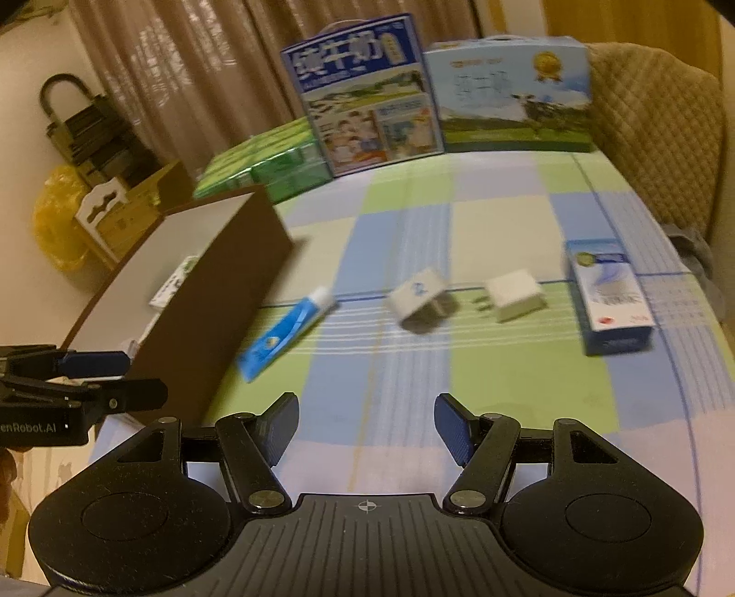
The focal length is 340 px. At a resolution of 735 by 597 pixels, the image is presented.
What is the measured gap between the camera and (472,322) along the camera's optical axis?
336 mm

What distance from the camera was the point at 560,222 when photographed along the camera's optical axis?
0.387 meters

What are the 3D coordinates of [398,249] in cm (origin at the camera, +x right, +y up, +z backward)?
(3.8, 8.8, -44.2)

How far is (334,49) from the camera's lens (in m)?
0.434

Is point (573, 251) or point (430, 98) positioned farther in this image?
point (430, 98)

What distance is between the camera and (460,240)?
16.43 inches

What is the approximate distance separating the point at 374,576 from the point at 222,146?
1.933 meters

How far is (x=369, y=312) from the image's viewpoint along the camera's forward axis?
0.387m

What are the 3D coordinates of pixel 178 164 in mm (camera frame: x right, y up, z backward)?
(-739, 589, -1091)

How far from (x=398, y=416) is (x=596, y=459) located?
23.5cm

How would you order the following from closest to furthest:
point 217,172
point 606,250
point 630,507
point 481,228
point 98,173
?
1. point 630,507
2. point 606,250
3. point 481,228
4. point 217,172
5. point 98,173

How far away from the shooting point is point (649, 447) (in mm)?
194

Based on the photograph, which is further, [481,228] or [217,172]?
[217,172]

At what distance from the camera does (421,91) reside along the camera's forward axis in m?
0.492

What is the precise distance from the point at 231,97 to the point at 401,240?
1.465 metres

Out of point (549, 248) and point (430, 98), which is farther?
point (430, 98)

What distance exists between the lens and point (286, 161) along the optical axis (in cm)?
57.7

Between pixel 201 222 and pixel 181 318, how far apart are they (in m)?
0.275

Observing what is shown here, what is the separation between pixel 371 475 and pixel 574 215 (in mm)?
402

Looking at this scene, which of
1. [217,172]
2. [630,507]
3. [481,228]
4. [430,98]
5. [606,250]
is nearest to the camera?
[630,507]

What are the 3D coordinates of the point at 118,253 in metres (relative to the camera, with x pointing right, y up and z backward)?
(-1.074, 0.271, -1.171)

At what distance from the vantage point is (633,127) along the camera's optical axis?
457mm

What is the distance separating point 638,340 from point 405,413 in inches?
8.85
